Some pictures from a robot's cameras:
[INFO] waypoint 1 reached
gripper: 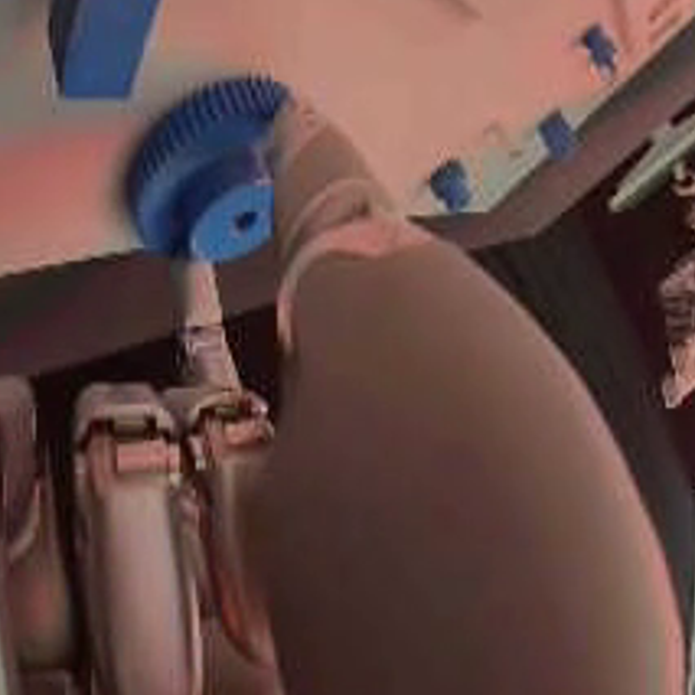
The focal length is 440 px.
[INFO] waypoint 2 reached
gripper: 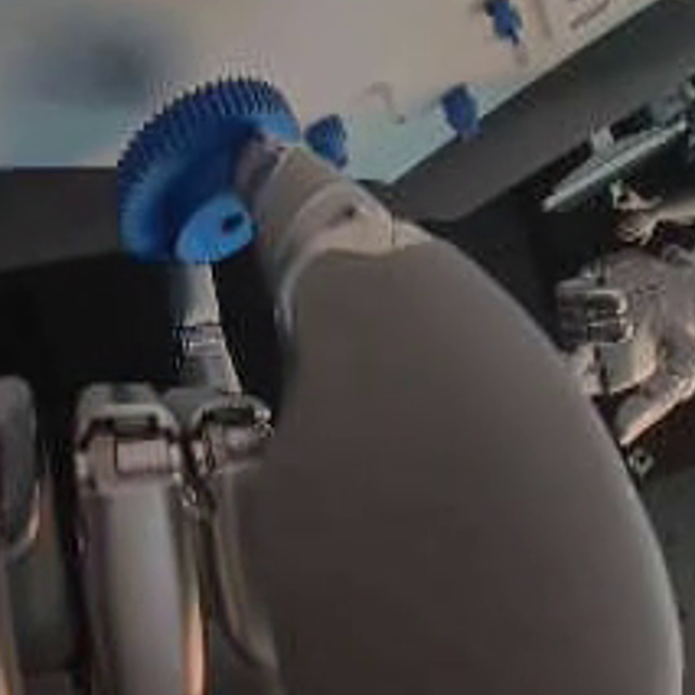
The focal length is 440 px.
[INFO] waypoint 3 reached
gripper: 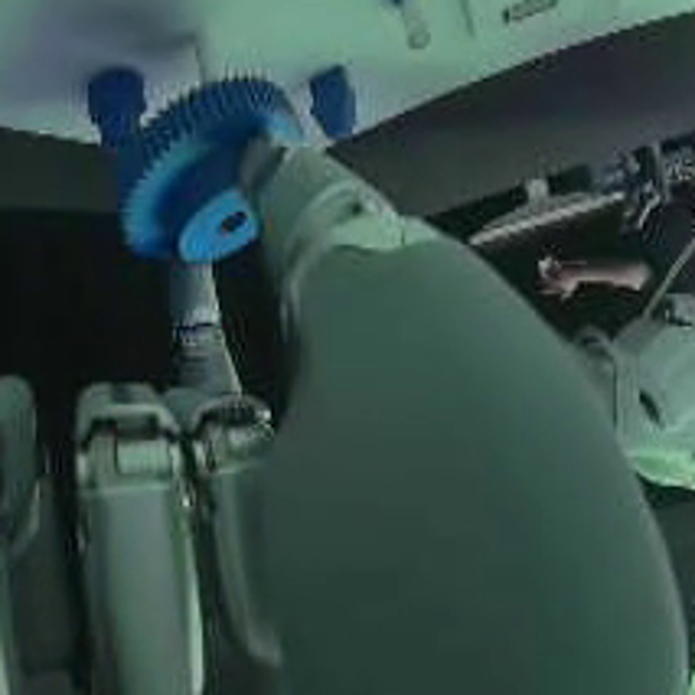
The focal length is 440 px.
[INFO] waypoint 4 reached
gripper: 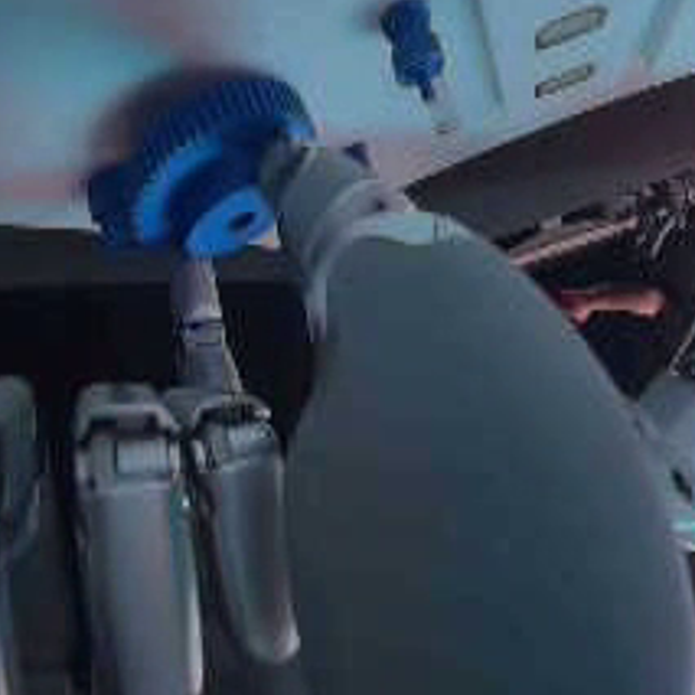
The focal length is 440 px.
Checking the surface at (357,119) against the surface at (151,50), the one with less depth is the surface at (151,50).
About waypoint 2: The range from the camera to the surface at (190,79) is 142 millimeters.
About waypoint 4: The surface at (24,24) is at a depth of 62 millimeters.
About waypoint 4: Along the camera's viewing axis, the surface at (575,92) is 159 millimeters out.
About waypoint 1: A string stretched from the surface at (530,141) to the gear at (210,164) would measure 255 millimeters.
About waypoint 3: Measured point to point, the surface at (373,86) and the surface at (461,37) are 50 millimeters apart.
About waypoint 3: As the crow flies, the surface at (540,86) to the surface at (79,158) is 280 millimeters.
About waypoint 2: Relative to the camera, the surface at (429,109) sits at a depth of 266 millimeters.
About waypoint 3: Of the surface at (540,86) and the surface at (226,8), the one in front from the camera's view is the surface at (226,8).
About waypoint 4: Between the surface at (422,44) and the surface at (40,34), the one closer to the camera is the surface at (40,34).
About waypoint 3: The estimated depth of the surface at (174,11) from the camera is 117 millimeters.
